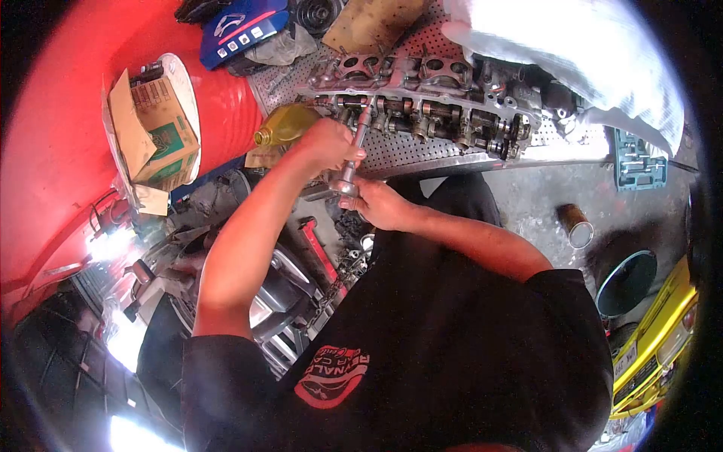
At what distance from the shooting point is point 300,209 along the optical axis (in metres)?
1.814

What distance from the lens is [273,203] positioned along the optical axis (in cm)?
26.5

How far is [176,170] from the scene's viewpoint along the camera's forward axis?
1.912 feet

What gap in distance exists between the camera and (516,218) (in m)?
1.061

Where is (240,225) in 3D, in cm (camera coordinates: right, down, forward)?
(-13.2, -1.0, 25.4)

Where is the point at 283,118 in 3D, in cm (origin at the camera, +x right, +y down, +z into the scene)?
(-16.7, -28.2, 49.9)

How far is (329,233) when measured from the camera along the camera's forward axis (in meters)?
1.785

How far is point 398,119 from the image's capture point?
44.4cm

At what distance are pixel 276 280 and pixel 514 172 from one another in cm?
147.7

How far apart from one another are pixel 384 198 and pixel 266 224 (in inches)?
7.42

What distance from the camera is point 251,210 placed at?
257mm

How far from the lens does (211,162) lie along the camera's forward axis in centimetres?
74.0

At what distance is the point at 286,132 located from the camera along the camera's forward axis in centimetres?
51.0

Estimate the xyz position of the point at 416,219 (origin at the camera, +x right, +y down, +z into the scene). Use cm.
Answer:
(10.0, -2.2, 34.9)
